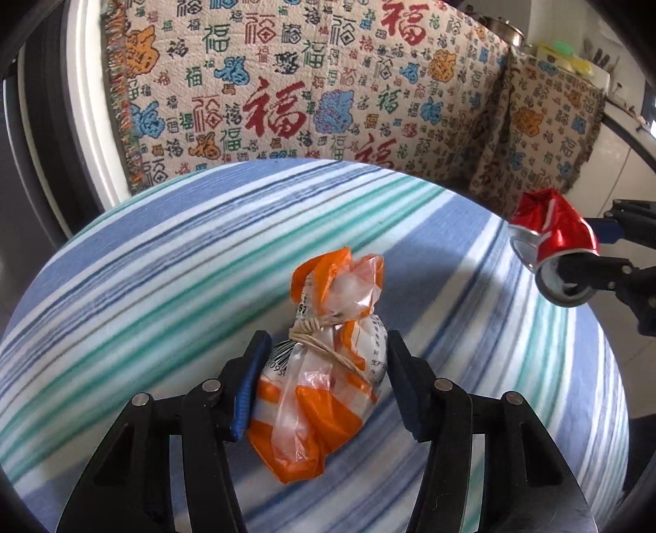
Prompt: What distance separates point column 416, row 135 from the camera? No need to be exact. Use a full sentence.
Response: Looking through the camera, point column 416, row 135 is about 21 inches away.

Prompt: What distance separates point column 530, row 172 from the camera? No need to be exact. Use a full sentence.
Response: Looking through the camera, point column 530, row 172 is about 20 inches away.

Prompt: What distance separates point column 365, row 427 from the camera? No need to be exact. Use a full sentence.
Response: Looking through the camera, point column 365, row 427 is about 4 inches away.

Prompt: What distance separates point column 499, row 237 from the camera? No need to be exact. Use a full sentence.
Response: Looking through the camera, point column 499, row 237 is about 9 inches away.

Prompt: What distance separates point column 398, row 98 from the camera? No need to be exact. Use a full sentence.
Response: Looking through the camera, point column 398, row 98 is about 18 inches away.

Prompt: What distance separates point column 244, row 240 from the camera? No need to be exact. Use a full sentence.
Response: Looking through the camera, point column 244, row 240 is about 7 inches away.

